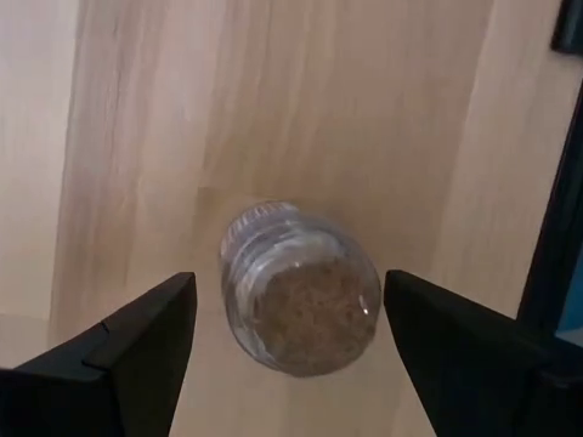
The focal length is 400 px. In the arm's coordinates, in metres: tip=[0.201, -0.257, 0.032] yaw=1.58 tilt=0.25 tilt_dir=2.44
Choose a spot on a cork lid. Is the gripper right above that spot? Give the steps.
Cork lid: at (305, 301)
Spot straight below the gripper: (284, 290)
Error right in the picture ≈ -0.001 m
Error up in the picture ≈ 0.005 m, ignoring height (the point only appears below the landing spot because of the viewpoint)
Picture right, in the arm's axes = (cos(yaw), sin(yaw)) = (cos(1.58), sin(1.58)) = (-0.009, 1.000)
Picture up, in the arm's axes = (-sin(yaw), cos(yaw)) = (-1.000, -0.009)
Move = error right · picture right + error up · picture up = -0.001 · (-0.009, 1.000) + 0.005 · (-1.000, -0.009) = (-0.005, -0.001) m
New position = tip + move = (0.201, -0.257) + (-0.005, -0.001) = (0.196, -0.258) m
Length of the move = √((-0.005)² + (-0.001)²) = 0.005 m
Lined up (within 0.02 m)? 0.005 < 0.02, so yes
